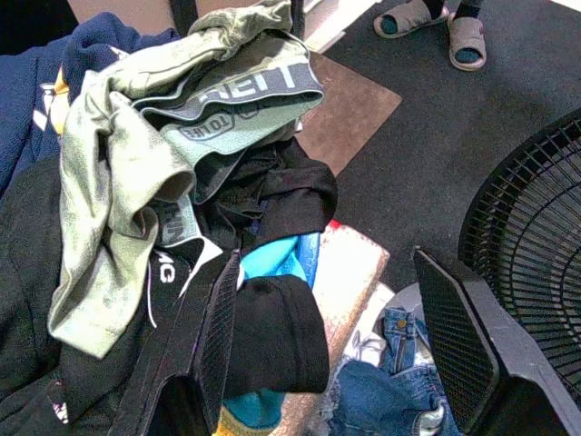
<question>What is the distance between the camera and the surface at (295,376)?
A: 0.04 m
B: 0.08 m
C: 0.16 m</question>
<answer>C</answer>
<question>What's the length of the vector from the surface at (345,300) to the surface at (369,110)?
A: 0.35 m
B: 1.23 m
C: 0.65 m</question>
<answer>C</answer>
<question>What's the camera depth reading for the surface at (544,149)?
A: 0.50 m
B: 0.30 m
C: 0.83 m</question>
<answer>B</answer>
<question>What distance separates the surface at (511,103) from the camera?
A: 2.15 m
B: 1.04 m</question>
<answer>B</answer>
<question>Quick one: depth of the surface at (345,300)?
A: 0.51 m
B: 0.28 m
C: 0.15 m
D: 0.08 m</question>
<answer>A</answer>
<question>Length of the straight line joining the surface at (511,103) and the surface at (188,112)?
A: 2.44 m
B: 0.51 m
C: 5.34 m
D: 1.12 m</question>
<answer>D</answer>
<question>Let me know the depth of the surface at (188,112).
A: 0.20 m
B: 0.94 m
C: 0.44 m</question>
<answer>A</answer>
